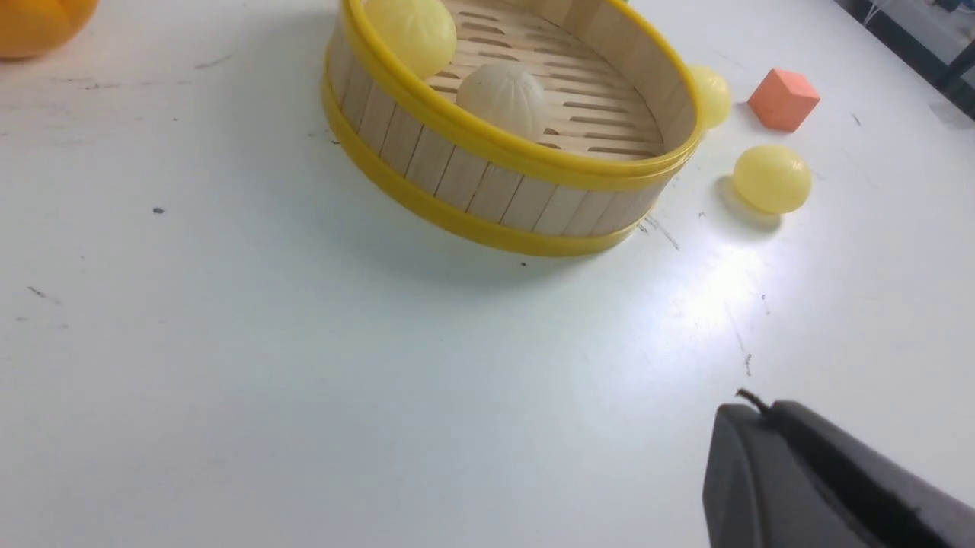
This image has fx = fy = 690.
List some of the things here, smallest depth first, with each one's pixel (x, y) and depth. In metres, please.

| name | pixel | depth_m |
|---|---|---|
| white egg-shaped object | [505, 95] | 0.363 |
| yellow plastic lemon | [421, 34] | 0.376 |
| round wooden basket | [623, 107] | 0.468 |
| yellow plastic lemon | [775, 179] | 0.471 |
| yellow plastic lemon | [714, 93] | 0.515 |
| orange block | [784, 100] | 0.569 |

